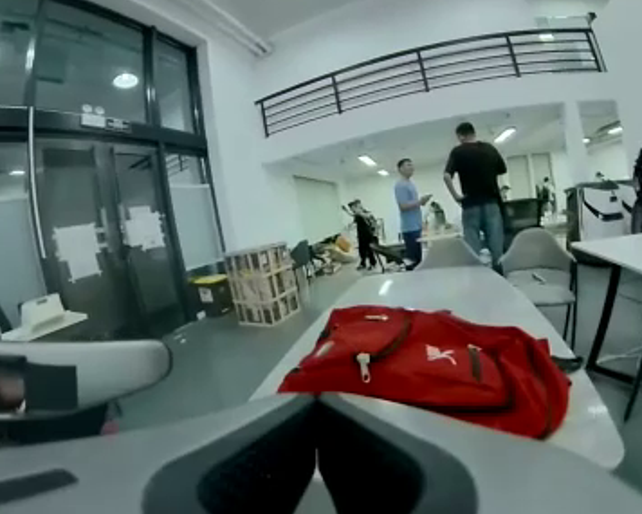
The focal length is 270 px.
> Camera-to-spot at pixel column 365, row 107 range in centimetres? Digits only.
402
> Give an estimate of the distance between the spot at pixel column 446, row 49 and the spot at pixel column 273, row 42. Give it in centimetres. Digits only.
307
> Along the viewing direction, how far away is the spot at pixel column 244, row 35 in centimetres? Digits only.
374
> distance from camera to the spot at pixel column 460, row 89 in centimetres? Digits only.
340
